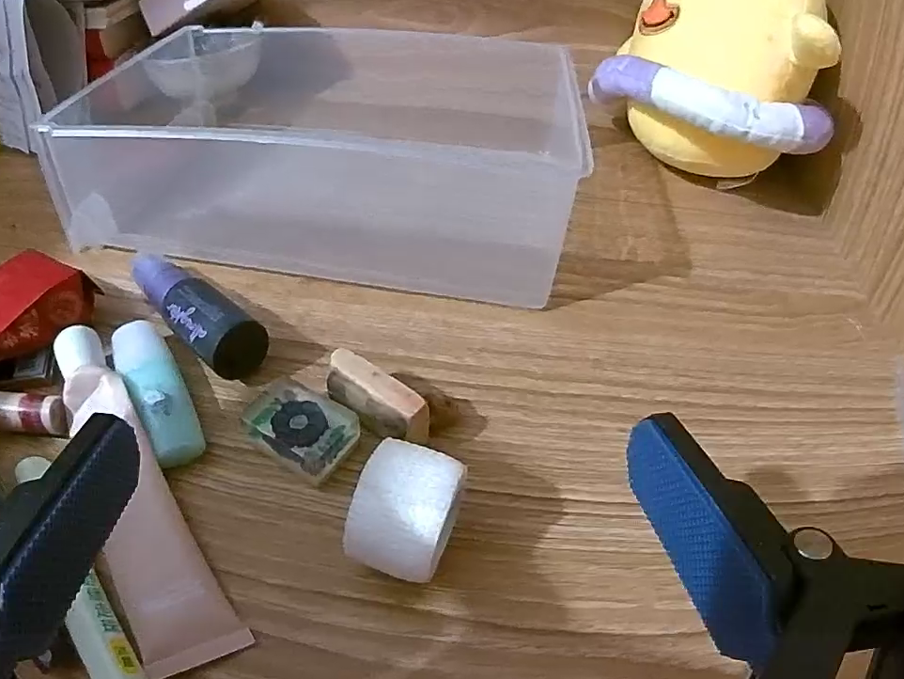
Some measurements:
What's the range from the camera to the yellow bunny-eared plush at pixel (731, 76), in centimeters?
Somewhere near 26.5 centimeters.
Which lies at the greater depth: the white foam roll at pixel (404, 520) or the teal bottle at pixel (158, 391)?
My answer is the teal bottle.
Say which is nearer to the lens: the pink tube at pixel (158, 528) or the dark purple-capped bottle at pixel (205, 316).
That's the pink tube.
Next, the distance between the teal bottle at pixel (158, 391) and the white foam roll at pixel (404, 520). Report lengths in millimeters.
That's roughly 108 millimeters.
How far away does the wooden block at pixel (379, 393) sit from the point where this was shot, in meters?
0.189 meters, roughly.
